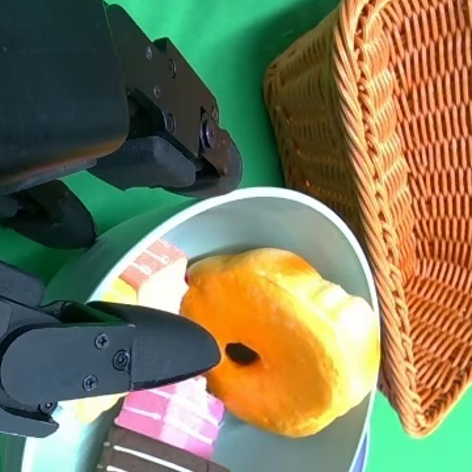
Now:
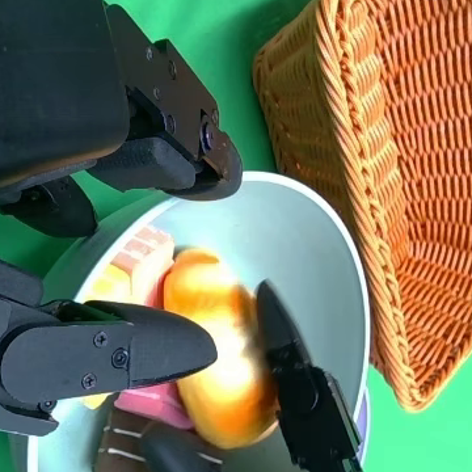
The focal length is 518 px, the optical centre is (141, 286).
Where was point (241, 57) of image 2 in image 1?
[253, 70]
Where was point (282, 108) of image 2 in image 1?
[293, 124]
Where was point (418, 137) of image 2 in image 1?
[430, 154]
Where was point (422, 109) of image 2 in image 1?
[435, 126]
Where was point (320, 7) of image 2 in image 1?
[339, 24]
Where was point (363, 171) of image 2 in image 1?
[377, 194]
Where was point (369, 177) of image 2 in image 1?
[382, 200]
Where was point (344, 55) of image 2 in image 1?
[361, 76]
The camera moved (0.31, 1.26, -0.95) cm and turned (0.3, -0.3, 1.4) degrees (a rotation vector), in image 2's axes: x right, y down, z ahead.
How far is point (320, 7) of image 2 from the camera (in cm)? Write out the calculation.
Match in image 1: (339, 24)
Lens distortion: small
Corrected for the turn = (339, 24) rotated by (-0.3, 0.3, -1.4) degrees = (335, 22)
Disparity in x = 335 - 320 = 15 px
Pixels from centre = 335 - 141 = 194 px
Depth = (focal length × move right - pixels from centre × move ahead) / disparity = (518 × 0.31 - 194 × (-0.95)) / 15 = (160.58 - (-184.3)) / 15 = 344.88 / 15 = 23.0 cm
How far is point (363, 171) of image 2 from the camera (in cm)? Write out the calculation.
Match in image 1: (377, 194)
Lens distortion: small
Corrected for the turn = (377, 194) rotated by (-0.3, 0.3, -1.4) degrees = (378, 191)
Disparity in y = 191 - 171 = 20 px
Pixels from centre = 191 - 286 = -95 px
Depth = (focal length × move down - pixels from centre × move ahead) / disparity = (518 × 1.26 - (-95) × (-0.95)) / 20 = (652.68 - 90.25) / 20 = 562.43 / 20 = 28.1 cm
